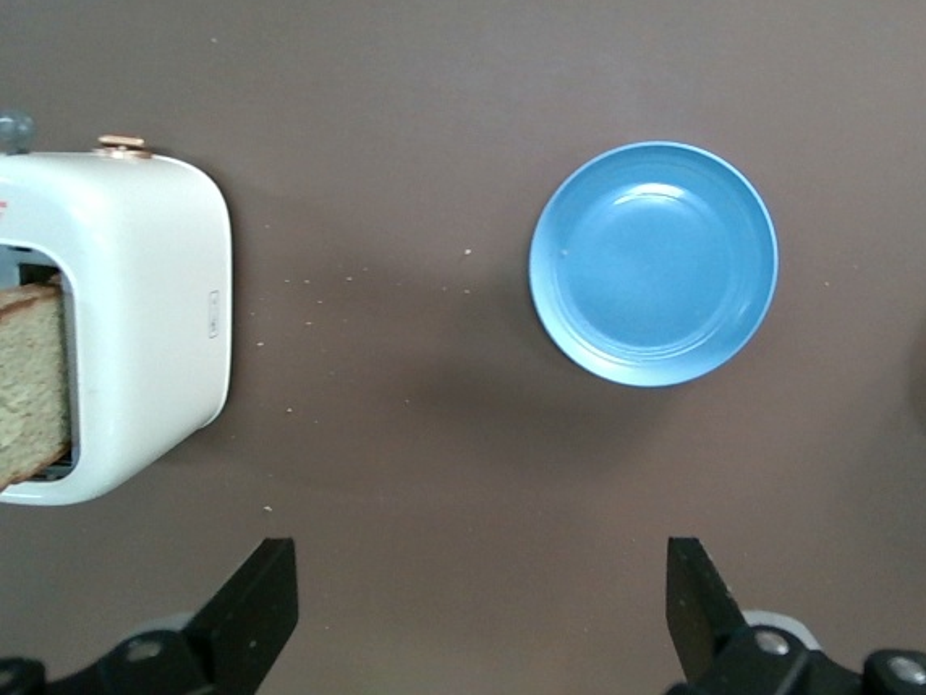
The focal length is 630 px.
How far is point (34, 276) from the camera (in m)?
0.381
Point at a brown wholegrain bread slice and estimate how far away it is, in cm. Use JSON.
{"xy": [33, 379], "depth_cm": 36.4}
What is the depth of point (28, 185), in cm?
35.8
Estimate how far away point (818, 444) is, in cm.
56.1
